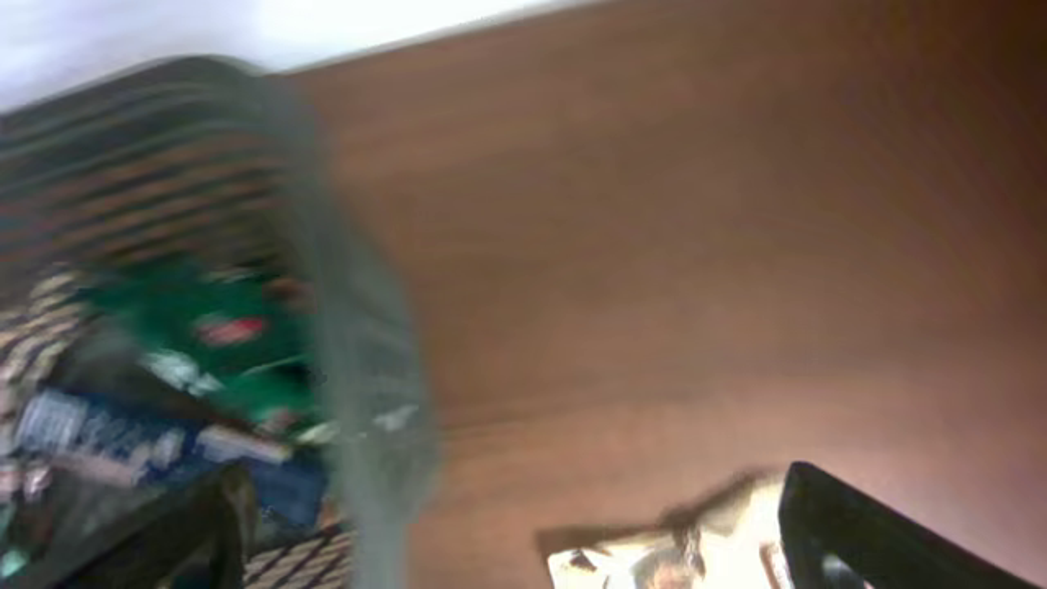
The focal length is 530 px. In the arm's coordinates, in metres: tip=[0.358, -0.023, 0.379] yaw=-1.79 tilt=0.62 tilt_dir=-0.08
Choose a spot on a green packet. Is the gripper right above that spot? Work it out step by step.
Green packet: at (220, 334)
Where the gripper would land: (563, 413)
Offset right in the image ≈ -0.225 m
Offset up in the image ≈ 0.052 m
Image right, in the arm's axes = (cos(yaw), sin(yaw)) = (cos(-1.79), sin(-1.79)) = (-0.217, -0.976)
Image up, in the arm's axes = (-sin(yaw), cos(yaw)) = (0.976, -0.217)
Move = offset right × image right + offset up × image up = -0.225 × (-0.217, -0.976) + 0.052 × (0.976, -0.217) = (0.100, 0.208) m
New position = tip + move = (0.358, -0.023) + (0.100, 0.208) = (0.458, 0.185) m
Distance to move = √(0.100² + 0.208²) = 0.231 m
Lined up (within 0.02 m)? 0.231 ≥ 0.02, so no
